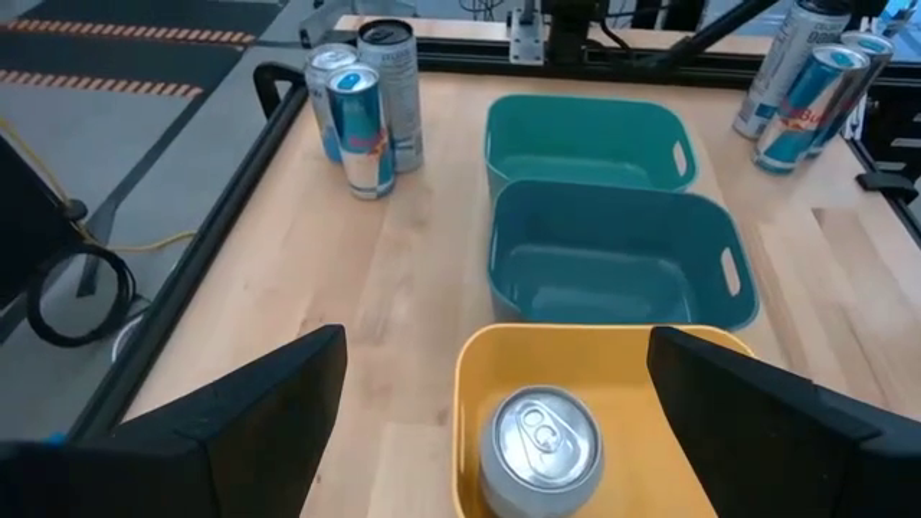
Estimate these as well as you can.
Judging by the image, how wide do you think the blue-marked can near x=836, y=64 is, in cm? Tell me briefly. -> The blue-marked can near x=836, y=64 is roughly 4.8 cm across.
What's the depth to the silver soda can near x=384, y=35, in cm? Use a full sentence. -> The distance from the camera to the silver soda can near x=384, y=35 is 44.9 cm.
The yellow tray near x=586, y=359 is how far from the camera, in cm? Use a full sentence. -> In camera coordinates, the yellow tray near x=586, y=359 has a depth of 35.4 cm.
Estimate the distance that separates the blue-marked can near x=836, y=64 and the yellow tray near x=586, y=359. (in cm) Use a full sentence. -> The blue-marked can near x=836, y=64 and the yellow tray near x=586, y=359 sit about 40.5 cm from each other.
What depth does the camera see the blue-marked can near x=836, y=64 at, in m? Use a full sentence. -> The blue-marked can near x=836, y=64 has a depth from the camera of 0.461 m.
